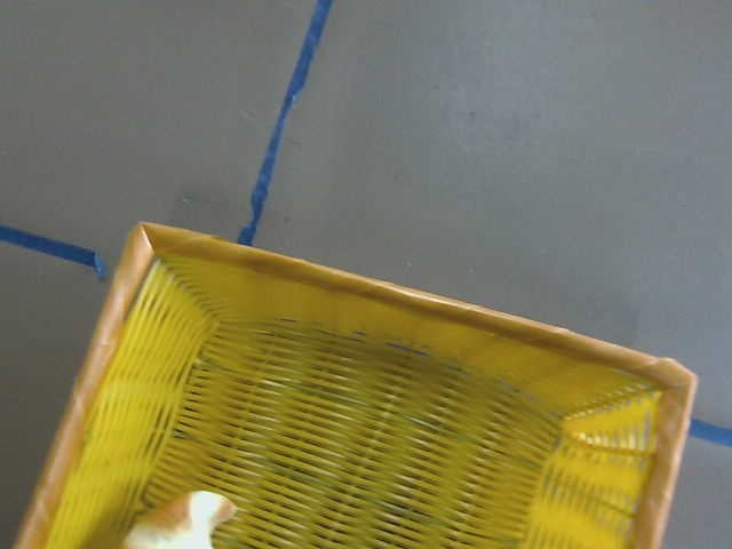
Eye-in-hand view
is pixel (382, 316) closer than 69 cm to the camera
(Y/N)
Y

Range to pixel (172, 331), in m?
Around 0.292 m.

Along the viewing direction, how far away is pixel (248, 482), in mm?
It's roughly 304 mm from the lens.

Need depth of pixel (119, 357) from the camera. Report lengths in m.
It's 0.265 m away.

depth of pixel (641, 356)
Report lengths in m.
0.253 m, roughly.

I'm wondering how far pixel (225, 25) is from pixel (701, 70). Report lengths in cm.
Close to 31.6 cm.

